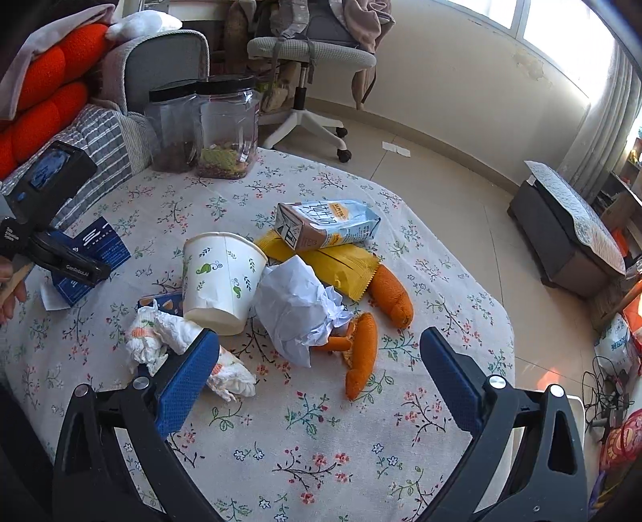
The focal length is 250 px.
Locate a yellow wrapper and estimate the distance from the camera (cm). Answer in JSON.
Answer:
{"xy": [341, 265], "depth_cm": 25.4}

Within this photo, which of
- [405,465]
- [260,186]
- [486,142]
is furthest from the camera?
[486,142]

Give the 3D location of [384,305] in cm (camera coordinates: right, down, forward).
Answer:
(6.4, 4.3, 24.0)

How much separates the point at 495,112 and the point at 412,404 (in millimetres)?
1724

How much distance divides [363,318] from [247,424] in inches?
5.40

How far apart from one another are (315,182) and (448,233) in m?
0.65

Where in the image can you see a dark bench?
[570, 233]

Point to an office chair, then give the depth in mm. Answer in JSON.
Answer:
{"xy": [305, 60], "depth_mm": 629}

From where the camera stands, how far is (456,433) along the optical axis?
0.16 metres

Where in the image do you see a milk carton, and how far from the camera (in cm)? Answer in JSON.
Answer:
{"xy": [325, 225], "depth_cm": 25.8}

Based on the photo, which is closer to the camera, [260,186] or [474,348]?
[474,348]

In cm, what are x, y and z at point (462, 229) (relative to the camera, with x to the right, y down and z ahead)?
(55.9, -13.4, 86.5)

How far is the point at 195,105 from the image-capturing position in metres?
0.28

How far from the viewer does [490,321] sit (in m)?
0.26

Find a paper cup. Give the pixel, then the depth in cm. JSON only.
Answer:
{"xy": [221, 281], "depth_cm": 18.5}

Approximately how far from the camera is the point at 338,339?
19.9cm

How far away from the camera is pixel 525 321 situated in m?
0.61

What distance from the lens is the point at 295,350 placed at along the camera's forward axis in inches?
6.92

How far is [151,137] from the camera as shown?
1.025ft

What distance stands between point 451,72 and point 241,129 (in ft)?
4.96

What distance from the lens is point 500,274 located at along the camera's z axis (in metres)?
0.74

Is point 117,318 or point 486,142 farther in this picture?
point 486,142

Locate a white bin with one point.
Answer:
(574, 406)
